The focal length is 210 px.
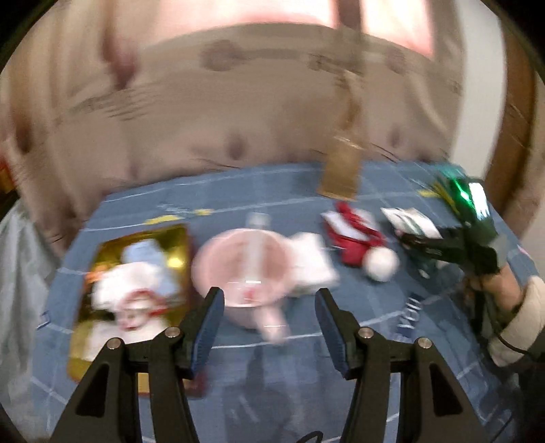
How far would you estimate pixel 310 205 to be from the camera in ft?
1.267

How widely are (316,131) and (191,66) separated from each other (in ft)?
1.100

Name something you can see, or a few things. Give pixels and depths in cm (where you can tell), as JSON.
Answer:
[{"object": "gold tray", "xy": [80, 361]}, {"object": "white sock", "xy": [133, 283], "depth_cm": 19.2}, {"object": "pink mug", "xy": [238, 269], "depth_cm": 24.4}, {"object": "hat", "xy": [358, 239], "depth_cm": 28.2}]

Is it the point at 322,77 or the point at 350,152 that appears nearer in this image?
the point at 350,152

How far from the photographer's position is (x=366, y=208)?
37.5 centimetres

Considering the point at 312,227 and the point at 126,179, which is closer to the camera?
the point at 312,227

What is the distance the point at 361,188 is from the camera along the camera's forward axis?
42.6 cm

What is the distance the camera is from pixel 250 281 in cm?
23.8

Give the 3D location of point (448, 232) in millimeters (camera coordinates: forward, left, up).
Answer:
(250, -296, 4)

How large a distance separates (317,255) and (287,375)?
0.492 feet

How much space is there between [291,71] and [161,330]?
1.689 feet

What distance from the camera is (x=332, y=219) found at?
319 mm

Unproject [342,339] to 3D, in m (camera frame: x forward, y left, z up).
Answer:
(0.073, -0.029, -0.042)

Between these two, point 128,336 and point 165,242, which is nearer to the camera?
point 128,336

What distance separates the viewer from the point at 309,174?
0.472 m

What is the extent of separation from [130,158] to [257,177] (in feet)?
1.130

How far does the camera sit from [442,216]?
13.63 inches

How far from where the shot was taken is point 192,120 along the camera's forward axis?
41.0cm
